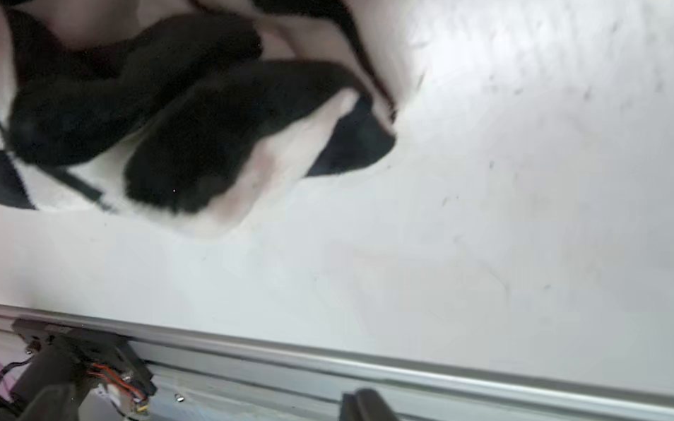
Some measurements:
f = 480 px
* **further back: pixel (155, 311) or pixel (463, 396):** pixel (155, 311)
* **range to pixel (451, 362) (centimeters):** 25.5
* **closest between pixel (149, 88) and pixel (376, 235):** pixel (149, 88)
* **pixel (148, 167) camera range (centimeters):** 10.8
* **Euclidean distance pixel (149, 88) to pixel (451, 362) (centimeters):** 19.8
